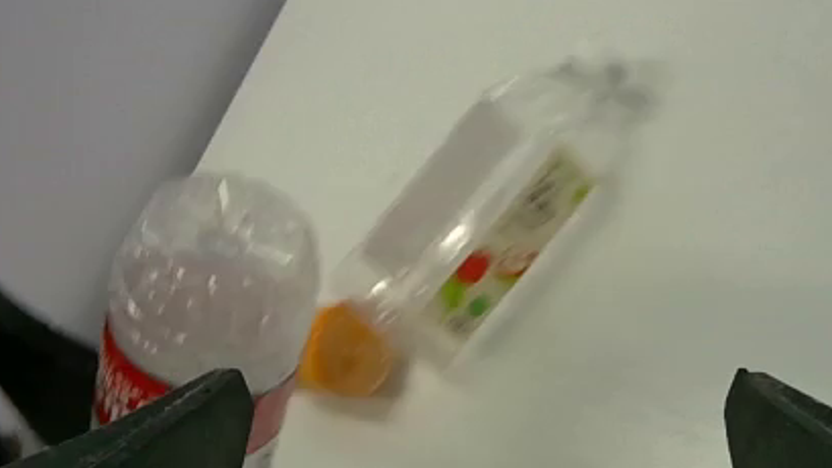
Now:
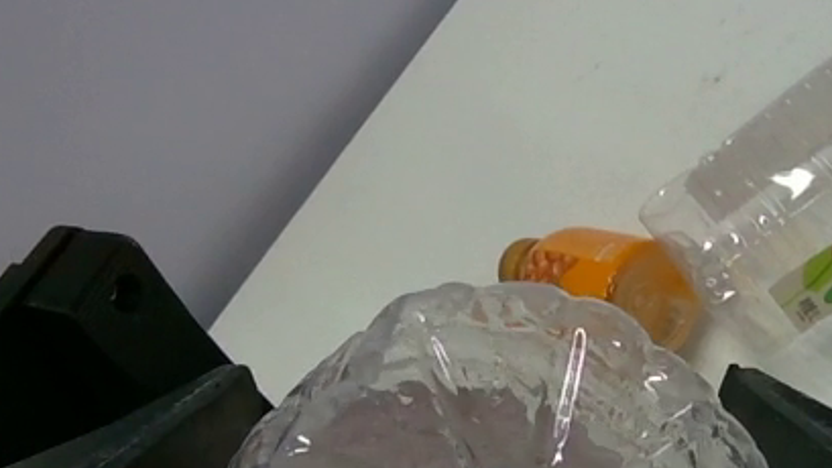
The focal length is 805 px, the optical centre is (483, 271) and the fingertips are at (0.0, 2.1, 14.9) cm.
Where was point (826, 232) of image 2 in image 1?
[447, 264]
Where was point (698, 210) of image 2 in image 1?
[367, 271]
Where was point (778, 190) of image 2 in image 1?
[412, 243]
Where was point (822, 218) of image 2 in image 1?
[442, 256]
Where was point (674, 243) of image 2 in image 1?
[356, 302]
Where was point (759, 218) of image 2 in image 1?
[403, 265]
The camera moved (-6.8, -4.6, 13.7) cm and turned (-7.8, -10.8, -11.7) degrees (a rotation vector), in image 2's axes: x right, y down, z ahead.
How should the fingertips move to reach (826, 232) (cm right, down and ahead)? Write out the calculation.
Match in image 1: (447, 264)
Lens distortion: small
Without the rotation = (447, 264) rotated by (7.8, 10.8, 11.7) degrees = (613, 162)
Parallax in x = 613 - 826 = -213 px
Pixels from centre = 613 - 483 = 130 px
Depth = (focal length * move right - pixels from centre * move ahead) / parallax = (805 * (-6.8) - 130 * 13.7) / (-213) = (-5474 - 1781) / (-213) = -7255 / (-213) = 34.1 cm
Right of the camera = (x - centre x) * depth / focal length = (826 - 483) * 34.1 / 805 = 14.5 cm
Down from the camera = (y - centre y) * depth / focal length = (232 - 271) * 34.1 / 805 = -1.7 cm
From the fingertips = (right, down, depth) - fingertips = (14.5, -1.7, 34.1) - (0.0, 2.1, 14.9) = (14.5, -3.8, 19.2) cm
Between the fingers? no
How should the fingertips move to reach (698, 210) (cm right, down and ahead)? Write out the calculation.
Match in image 1: (367, 271)
Lens distortion: small
Without the rotation = (367, 271) rotated by (7.8, 10.8, 11.7) degrees = (532, 153)
Parallax in x = 532 - 698 = -166 px
Pixels from centre = 532 - 483 = 49 px
Depth = (focal length * move right - pixels from centre * move ahead) / parallax = (805 * (-6.8) - 49 * 13.7) / (-166) = (-5474 - 671.3) / (-166) = -6145.3 / (-166) = 37.0 cm
Right of the camera = (x - centre x) * depth / focal length = (698 - 483) * 37.0 / 805 = 9.9 cm
Down from the camera = (y - centre y) * depth / focal length = (210 - 271) * 37.0 / 805 = -2.8 cm
From the fingertips = (right, down, depth) - fingertips = (9.9, -2.8, 37.0) - (0.0, 2.1, 14.9) = (9.9, -4.9, 22.1) cm
Between the fingers? no
